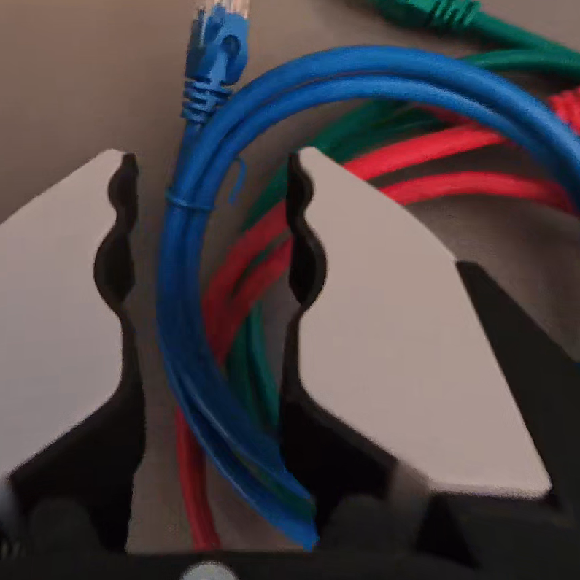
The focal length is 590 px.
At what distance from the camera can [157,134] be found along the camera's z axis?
186 mm

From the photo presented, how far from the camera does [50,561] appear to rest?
5.5cm

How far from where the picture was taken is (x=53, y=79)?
7.65 inches

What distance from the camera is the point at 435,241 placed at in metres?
0.103

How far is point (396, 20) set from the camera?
0.549 feet

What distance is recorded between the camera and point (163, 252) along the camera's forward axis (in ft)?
0.462

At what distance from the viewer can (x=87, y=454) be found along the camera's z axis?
71 millimetres

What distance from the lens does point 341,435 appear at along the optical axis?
0.073 meters
